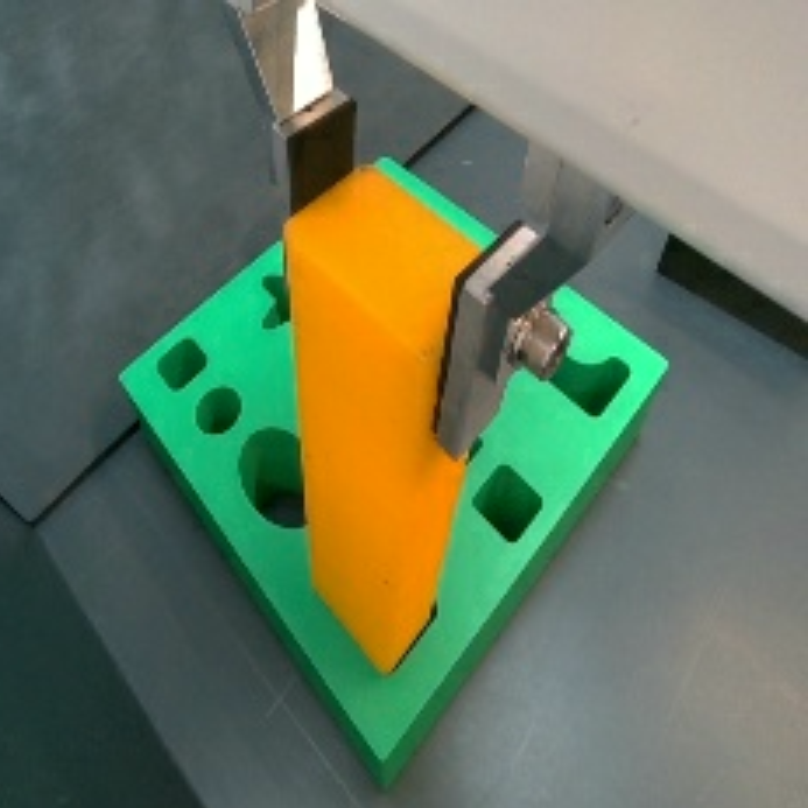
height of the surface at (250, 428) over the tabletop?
The surface at (250, 428) is 5.0 cm above the tabletop.

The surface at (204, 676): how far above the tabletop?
Measured up from the tabletop, the surface at (204, 676) is at 0.0 cm.

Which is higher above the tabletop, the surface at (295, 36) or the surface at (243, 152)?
Of the surface at (295, 36) and the surface at (243, 152), the surface at (295, 36) is higher.

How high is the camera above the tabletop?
The lens's height over the tabletop is 29.0 cm.

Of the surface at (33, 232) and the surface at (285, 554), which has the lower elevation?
The one that's lower is the surface at (285, 554).

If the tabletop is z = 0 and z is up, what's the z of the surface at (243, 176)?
The surface at (243, 176) is 5.4 cm above the tabletop.

